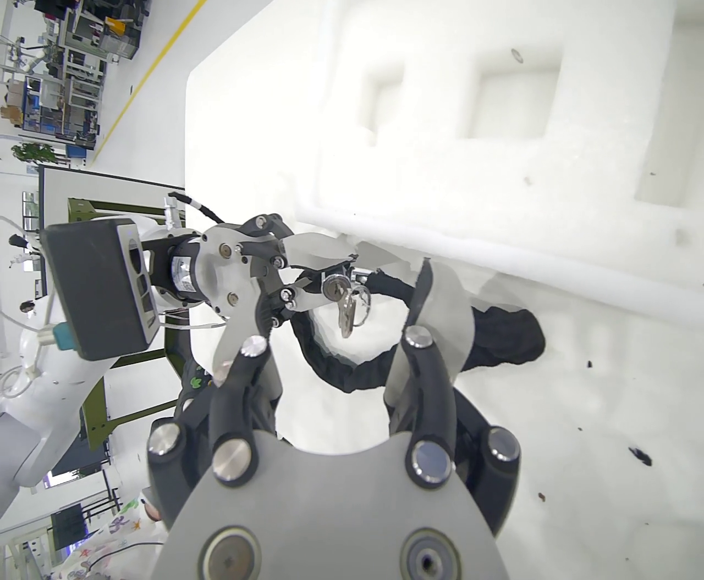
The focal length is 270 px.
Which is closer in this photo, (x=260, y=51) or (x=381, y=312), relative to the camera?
(x=381, y=312)

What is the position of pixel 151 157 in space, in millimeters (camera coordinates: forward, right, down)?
(2559, -1913, -1250)

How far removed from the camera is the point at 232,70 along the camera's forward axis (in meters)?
0.38

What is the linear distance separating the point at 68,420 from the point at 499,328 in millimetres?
467

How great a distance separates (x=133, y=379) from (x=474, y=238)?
15.067 feet

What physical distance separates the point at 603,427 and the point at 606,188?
15.0cm

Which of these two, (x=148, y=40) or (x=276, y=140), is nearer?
(x=276, y=140)

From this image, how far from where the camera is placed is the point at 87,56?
3376 mm

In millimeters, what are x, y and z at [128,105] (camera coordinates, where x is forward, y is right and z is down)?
(3017, -2598, -2169)

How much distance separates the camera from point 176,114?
2094 millimetres

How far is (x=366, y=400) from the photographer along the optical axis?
0.911ft

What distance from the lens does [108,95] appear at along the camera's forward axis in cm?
376.3

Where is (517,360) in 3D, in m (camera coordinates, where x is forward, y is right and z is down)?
(0.174, 0.121, 0.054)

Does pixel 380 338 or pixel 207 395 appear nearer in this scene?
pixel 207 395

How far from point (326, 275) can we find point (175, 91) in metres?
2.85

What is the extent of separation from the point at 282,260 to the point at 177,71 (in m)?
2.85

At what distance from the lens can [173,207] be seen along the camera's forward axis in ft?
0.76

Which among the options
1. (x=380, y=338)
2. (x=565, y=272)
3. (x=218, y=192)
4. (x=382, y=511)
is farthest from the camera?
(x=218, y=192)

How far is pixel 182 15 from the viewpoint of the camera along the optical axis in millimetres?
1943

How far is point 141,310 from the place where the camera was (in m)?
0.13

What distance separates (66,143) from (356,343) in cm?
637.3

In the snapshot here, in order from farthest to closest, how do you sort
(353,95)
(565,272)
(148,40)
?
1. (148,40)
2. (353,95)
3. (565,272)

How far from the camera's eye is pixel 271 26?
1.021 ft
